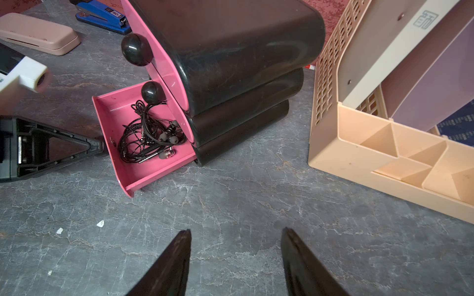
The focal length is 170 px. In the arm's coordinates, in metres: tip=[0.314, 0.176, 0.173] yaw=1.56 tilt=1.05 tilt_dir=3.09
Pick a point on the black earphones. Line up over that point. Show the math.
Black earphones: at (148, 138)
Going straight down, the gripper lands at: (225, 252)
Error right in the image ≈ -0.133 m
Error up in the image ≈ 0.146 m
Image right, in the arm's axes = (cos(yaw), sin(yaw)) = (cos(1.56), sin(1.56)) = (0.011, 1.000)
Image up, in the arm's axes = (-sin(yaw), cos(yaw)) = (-1.000, 0.011)
Move = error right * image right + error up * image up = -0.133 * (0.011, 1.000) + 0.146 * (-1.000, 0.011) = (-0.147, -0.131) m
Target = tip + move = (0.314, 0.176) + (-0.147, -0.131) = (0.167, 0.045) m
Length of the move = sqrt((-0.147)^2 + (-0.131)^2) = 0.197 m
Lined up already (within 0.02 m)? 0.197 >= 0.02, so no
